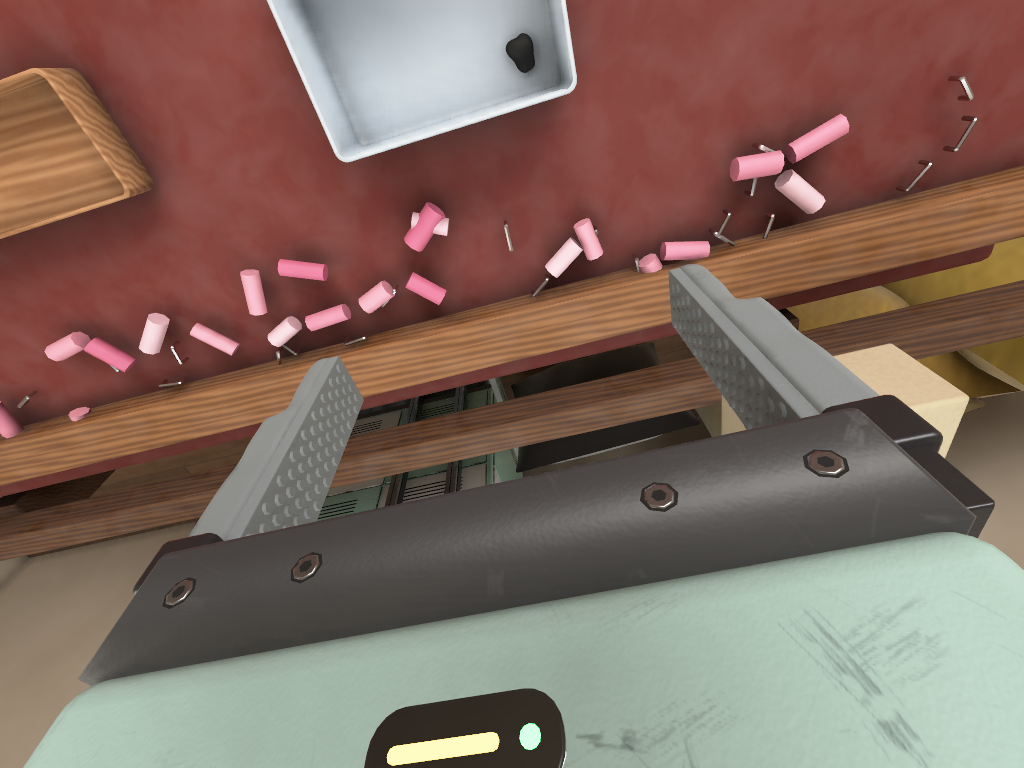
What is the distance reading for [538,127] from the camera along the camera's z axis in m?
0.463

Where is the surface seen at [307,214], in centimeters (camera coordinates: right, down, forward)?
(-23.0, -19.1, 50.4)

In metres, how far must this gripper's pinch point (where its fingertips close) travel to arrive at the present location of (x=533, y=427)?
0.498

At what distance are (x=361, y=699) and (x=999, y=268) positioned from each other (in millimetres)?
1262

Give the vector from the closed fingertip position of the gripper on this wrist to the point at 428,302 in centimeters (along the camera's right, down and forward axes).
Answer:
(-10.4, -8.9, 41.8)

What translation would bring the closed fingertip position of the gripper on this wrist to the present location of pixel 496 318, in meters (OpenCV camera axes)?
(-0.016, -0.064, 0.386)

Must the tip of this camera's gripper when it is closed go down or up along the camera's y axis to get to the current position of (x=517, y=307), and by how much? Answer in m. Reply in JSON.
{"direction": "up", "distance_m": 0.077}

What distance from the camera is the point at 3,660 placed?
1562 millimetres

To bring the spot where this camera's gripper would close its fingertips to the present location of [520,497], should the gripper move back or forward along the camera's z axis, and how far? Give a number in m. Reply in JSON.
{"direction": "back", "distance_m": 0.087}

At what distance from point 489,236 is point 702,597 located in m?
0.519

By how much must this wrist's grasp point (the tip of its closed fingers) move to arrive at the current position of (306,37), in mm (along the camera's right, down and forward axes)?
(-175, -285, 236)

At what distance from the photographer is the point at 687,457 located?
62mm

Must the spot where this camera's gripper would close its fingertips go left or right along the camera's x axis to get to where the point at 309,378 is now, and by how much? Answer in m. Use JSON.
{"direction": "left", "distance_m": 0.062}

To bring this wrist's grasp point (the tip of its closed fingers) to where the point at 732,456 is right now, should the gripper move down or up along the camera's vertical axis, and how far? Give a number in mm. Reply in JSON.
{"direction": "down", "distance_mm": 25}

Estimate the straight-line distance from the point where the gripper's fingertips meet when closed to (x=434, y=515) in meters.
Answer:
0.093

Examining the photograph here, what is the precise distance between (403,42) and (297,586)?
49.9 cm

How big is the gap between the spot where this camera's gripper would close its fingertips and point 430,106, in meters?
0.401

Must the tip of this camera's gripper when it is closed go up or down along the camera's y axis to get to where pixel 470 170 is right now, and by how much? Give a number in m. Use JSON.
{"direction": "up", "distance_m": 0.215}

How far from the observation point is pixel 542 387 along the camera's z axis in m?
1.263

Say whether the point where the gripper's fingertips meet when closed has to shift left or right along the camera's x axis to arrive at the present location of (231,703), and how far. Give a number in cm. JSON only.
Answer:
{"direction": "left", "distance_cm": 2.9}
